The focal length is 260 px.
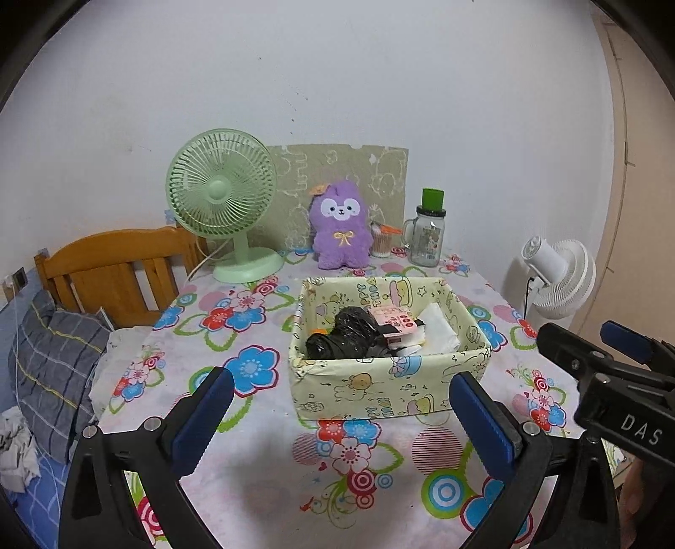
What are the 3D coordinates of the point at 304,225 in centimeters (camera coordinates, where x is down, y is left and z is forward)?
(-18.8, 9.6, 68.5)

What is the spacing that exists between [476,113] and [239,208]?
69.8 cm

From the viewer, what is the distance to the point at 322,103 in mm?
521

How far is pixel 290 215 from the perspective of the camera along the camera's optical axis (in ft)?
2.19

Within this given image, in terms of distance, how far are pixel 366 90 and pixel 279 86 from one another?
0.22 meters

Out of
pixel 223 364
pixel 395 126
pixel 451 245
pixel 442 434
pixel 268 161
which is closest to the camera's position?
pixel 442 434

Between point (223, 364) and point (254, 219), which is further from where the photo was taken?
point (254, 219)

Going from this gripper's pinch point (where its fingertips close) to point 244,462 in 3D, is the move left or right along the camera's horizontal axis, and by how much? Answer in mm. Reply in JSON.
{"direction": "left", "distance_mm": 99}

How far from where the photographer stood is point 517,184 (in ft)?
2.16

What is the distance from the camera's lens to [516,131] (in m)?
0.56

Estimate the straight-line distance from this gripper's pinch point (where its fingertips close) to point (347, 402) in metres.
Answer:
0.13

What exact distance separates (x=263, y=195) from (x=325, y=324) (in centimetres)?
26.9

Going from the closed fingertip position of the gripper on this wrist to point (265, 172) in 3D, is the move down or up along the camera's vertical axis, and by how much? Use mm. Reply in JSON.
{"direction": "up", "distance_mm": 258}

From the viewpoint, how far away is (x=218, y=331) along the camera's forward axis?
0.40 metres

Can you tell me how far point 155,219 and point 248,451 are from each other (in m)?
0.70

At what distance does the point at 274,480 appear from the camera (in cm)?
20.1

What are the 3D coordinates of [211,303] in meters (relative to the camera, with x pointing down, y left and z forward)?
(0.016, 0.255, 0.472)

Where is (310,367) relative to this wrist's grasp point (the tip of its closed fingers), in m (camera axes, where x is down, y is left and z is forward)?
(0.026, 0.025, 0.079)

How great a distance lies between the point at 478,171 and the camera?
0.64 metres

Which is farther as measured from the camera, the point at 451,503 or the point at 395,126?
the point at 395,126

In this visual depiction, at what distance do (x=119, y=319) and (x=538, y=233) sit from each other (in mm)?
1615

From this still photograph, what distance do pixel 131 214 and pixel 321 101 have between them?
0.64 meters

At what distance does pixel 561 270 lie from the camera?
1.974 feet

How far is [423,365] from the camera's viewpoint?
0.22 meters

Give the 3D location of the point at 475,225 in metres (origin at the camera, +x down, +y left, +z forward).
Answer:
(-0.221, -0.430, 0.724)

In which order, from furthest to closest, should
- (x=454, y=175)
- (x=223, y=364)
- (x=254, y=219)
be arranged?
(x=454, y=175), (x=254, y=219), (x=223, y=364)

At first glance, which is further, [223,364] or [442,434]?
[223,364]
